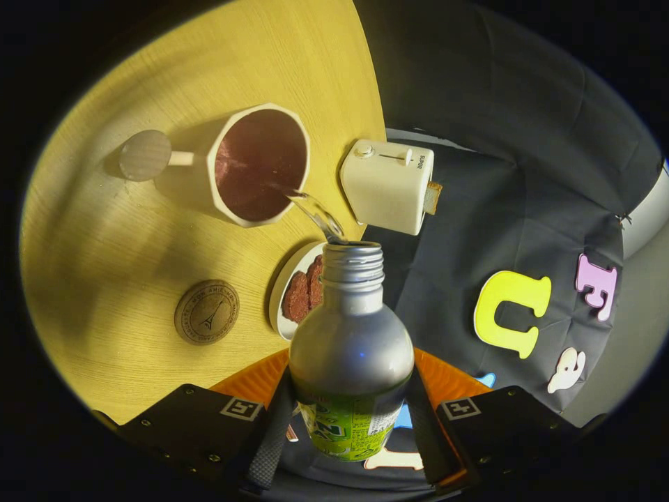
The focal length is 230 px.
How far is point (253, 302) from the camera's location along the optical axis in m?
0.277

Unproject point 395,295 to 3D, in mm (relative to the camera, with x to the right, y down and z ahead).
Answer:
(190, 162, 686)

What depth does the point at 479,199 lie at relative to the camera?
72.9cm

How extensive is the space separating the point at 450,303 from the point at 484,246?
0.265m

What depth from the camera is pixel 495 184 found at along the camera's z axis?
2.396 feet

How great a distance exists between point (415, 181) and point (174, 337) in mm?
398

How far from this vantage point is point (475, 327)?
0.595 meters

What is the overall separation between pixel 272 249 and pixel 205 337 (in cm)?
15.3

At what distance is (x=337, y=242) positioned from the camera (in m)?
0.098

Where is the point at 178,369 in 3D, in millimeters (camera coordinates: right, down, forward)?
(-166, 135, 161)

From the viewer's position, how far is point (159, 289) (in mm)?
146

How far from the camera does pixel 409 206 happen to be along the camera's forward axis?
38.8cm

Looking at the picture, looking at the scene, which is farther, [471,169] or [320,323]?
[471,169]

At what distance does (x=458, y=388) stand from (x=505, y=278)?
0.758m

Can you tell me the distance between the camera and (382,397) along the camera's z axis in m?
0.082

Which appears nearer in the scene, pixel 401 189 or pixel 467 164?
pixel 401 189

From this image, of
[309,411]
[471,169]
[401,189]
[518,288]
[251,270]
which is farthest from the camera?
[471,169]

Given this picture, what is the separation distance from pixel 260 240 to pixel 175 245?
0.405ft

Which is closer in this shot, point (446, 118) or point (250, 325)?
point (250, 325)

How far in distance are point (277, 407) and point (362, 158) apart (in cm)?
40.2

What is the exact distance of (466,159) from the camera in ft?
2.608

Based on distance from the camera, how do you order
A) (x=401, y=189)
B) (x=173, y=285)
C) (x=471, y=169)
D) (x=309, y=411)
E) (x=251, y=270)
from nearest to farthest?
(x=309, y=411), (x=173, y=285), (x=251, y=270), (x=401, y=189), (x=471, y=169)

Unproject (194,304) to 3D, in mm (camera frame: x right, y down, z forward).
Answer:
(-135, 56, 183)
